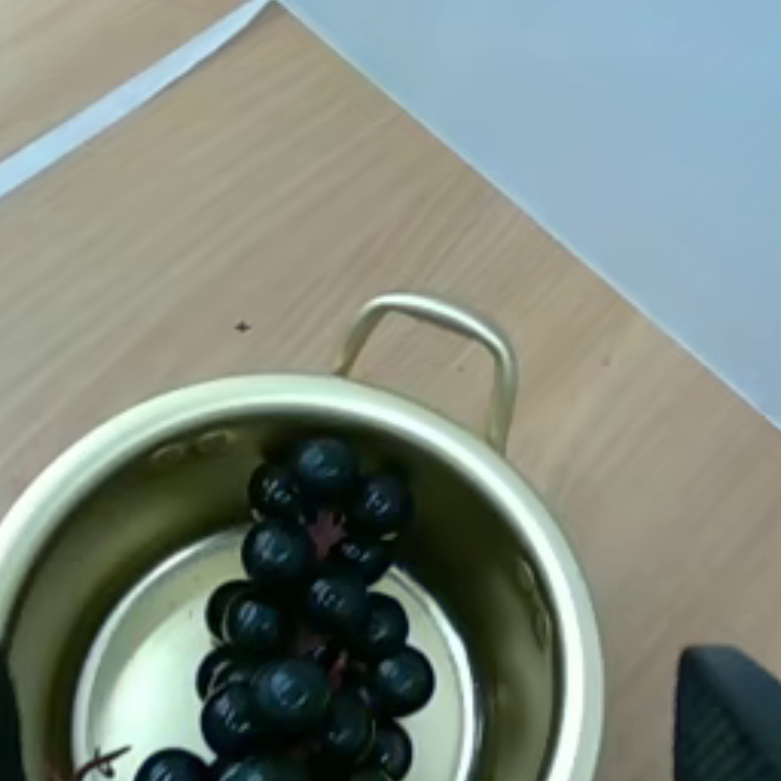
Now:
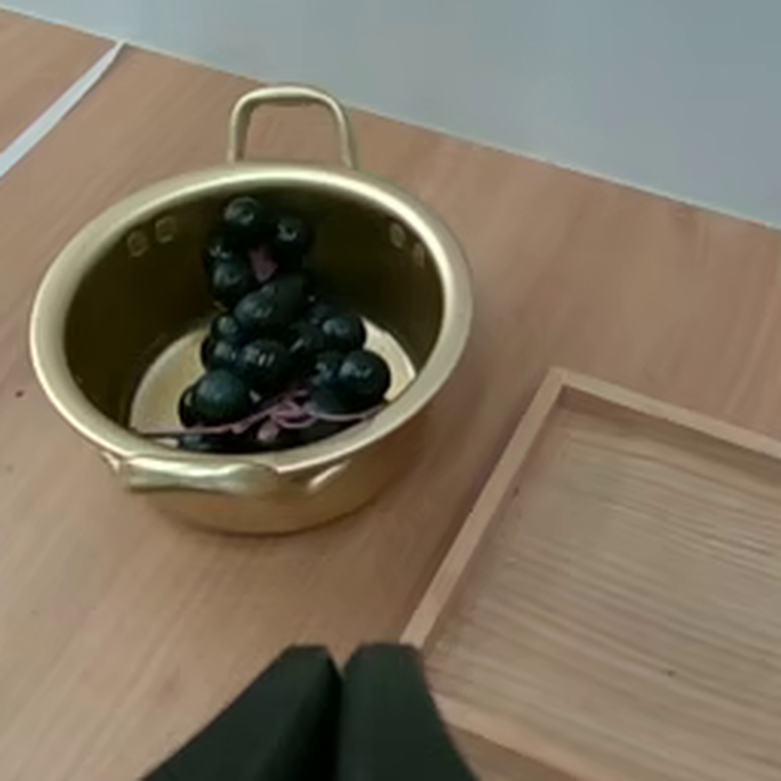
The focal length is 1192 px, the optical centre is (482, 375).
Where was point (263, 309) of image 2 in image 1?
[293, 699]
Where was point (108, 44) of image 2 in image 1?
out of view
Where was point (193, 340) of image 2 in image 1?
[207, 568]
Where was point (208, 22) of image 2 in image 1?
[387, 33]
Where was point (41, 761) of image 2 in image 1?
out of view
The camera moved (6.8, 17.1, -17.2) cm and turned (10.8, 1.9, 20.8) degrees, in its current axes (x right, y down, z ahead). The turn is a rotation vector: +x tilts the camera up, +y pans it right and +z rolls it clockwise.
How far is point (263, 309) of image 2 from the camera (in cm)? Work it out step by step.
Match in image 1: (293, 699)
Lens distortion: small
Corrected for the turn = (293, 699) rotated by (-10.8, -1.9, -20.8) degrees = (418, 1013)
Parallax in y = 1013 - 309 = 704 px
Pixels from centre = 1013 - 375 = 638 px
Depth = (focal length * move down - pixels from centre * move ahead) / parallax = (1192 * 17.1 - 638 * (-17.2)) / 704 = (20383.2 - (-10973.6)) / 704 = 31356.8 / 704 = 44.5 cm
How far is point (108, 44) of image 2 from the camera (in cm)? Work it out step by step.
Match in image 1: out of view, so can't triangulate
Depth ≈ 68.6 cm
